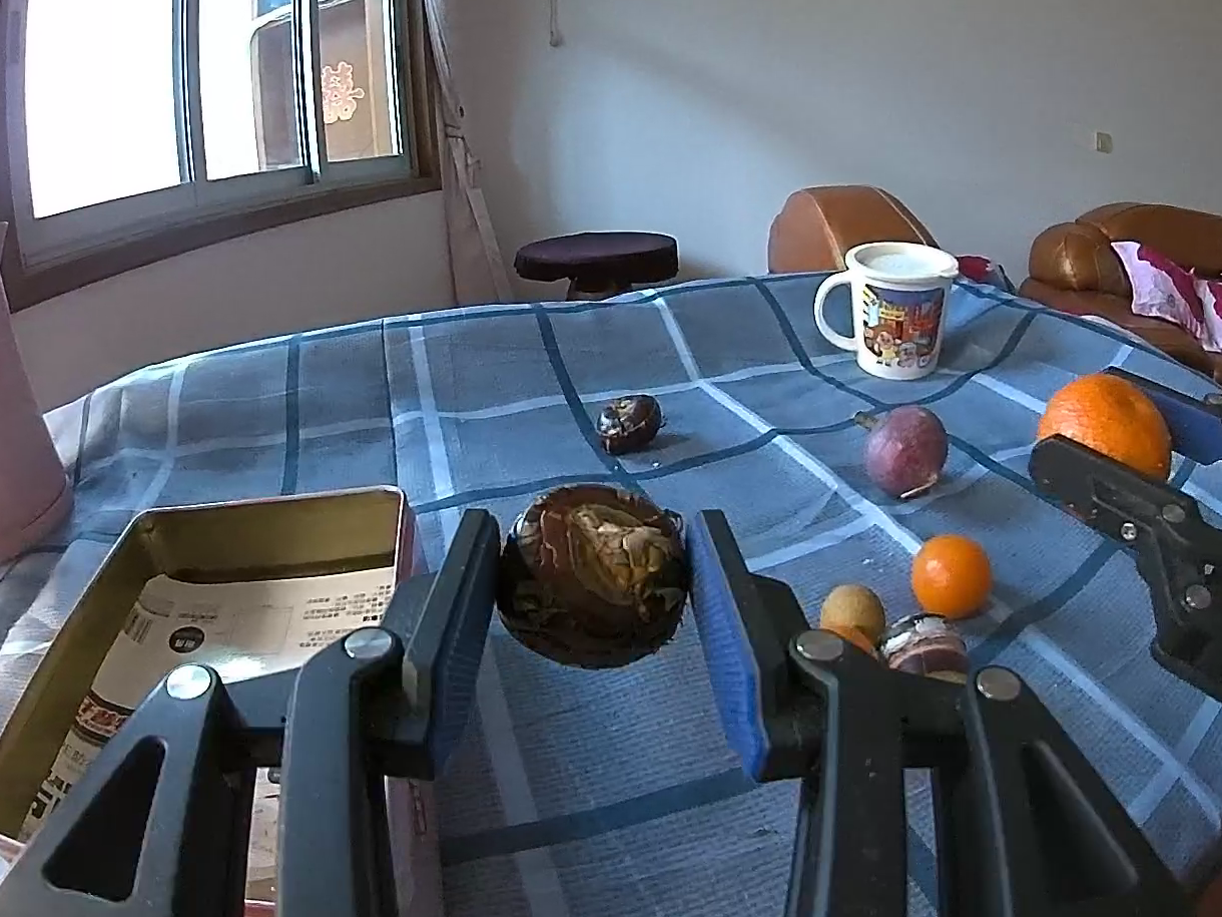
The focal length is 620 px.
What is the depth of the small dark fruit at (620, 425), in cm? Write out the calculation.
True span ≈ 4.3 cm
Endpoints: (596, 430), (663, 418)
Apparent span = sqrt((663 - 596)^2 + (430 - 418)^2) = 68 px
Distance = focal length * true span / apparent span = 620 * 4.3 / 68 = 39.2 cm
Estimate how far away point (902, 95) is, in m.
2.148
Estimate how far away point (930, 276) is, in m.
0.423
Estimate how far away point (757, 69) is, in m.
2.277
